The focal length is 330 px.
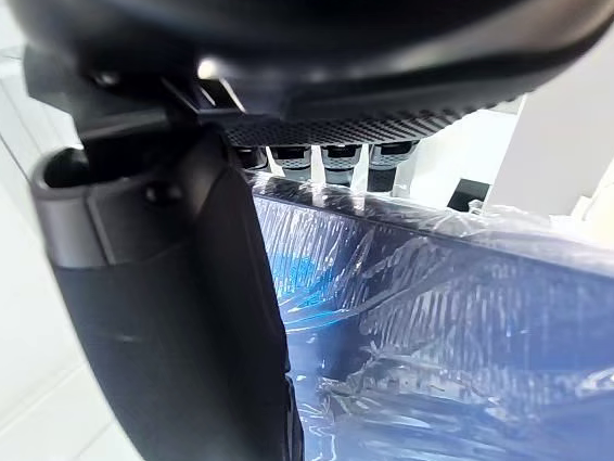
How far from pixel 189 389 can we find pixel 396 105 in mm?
62

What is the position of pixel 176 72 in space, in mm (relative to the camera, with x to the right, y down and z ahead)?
(-20, -24, 49)

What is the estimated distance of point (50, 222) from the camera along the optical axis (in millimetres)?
47

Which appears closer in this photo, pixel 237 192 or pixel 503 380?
pixel 237 192

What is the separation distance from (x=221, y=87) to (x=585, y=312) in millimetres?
105

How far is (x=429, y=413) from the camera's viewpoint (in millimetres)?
105

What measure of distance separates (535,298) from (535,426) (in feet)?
0.13

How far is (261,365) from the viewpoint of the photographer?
72mm

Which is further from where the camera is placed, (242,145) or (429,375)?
(429,375)

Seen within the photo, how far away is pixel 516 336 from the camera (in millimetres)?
93

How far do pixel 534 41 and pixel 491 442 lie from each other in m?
0.11

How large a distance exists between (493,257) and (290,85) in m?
0.07

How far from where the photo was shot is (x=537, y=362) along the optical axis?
0.09 m

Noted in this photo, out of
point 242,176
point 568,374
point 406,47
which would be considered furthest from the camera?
point 568,374

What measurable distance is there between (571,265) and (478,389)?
0.145 ft

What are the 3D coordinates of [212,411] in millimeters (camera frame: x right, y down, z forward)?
(-18, 35, 63)

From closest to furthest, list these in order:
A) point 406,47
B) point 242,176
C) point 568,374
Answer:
point 406,47 < point 242,176 < point 568,374

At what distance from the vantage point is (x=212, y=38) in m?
0.04

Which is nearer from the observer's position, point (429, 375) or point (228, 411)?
point (228, 411)

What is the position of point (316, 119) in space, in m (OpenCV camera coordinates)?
(0.002, -0.019, 0.057)

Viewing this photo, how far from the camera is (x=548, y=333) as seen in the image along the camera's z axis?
9.1 cm

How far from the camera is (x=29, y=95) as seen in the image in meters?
0.05

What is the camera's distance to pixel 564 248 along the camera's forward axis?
0.09 m
